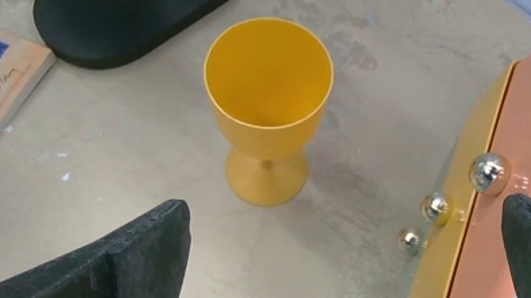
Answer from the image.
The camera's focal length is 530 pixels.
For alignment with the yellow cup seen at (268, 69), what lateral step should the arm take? 0.055 m left.
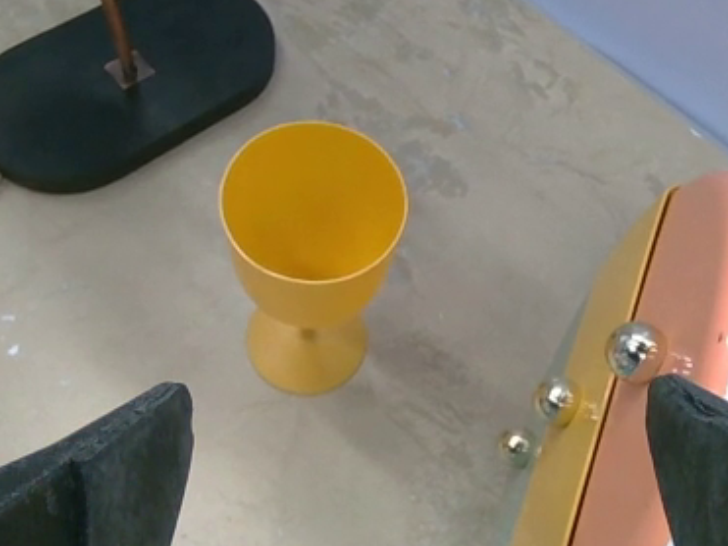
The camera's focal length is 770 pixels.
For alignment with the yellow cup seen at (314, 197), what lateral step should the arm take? 0.050 m left.
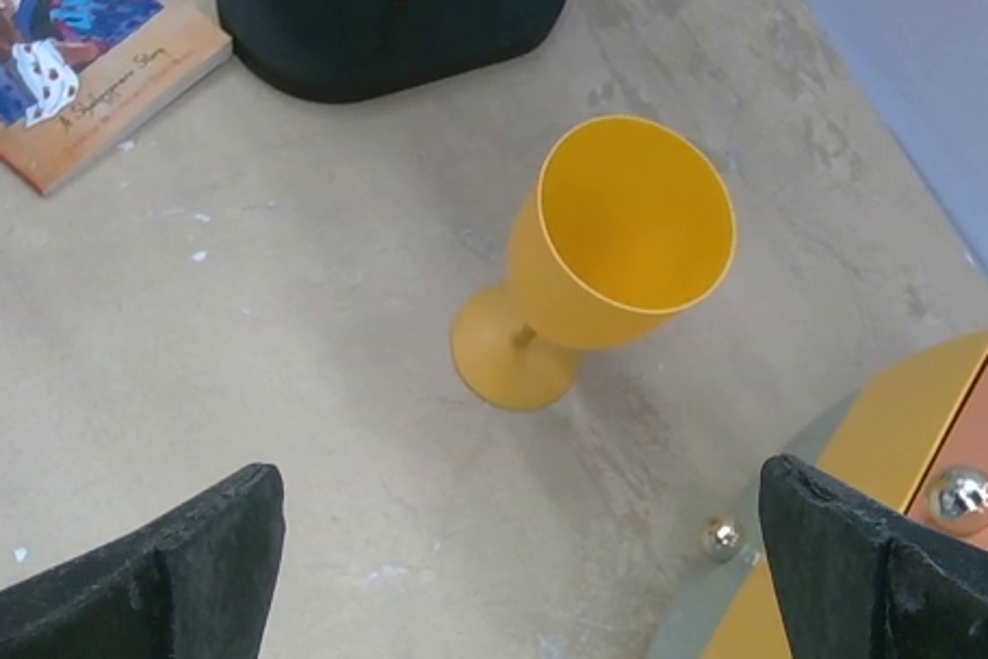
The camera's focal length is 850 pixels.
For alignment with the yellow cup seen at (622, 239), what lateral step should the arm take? 0.049 m right.
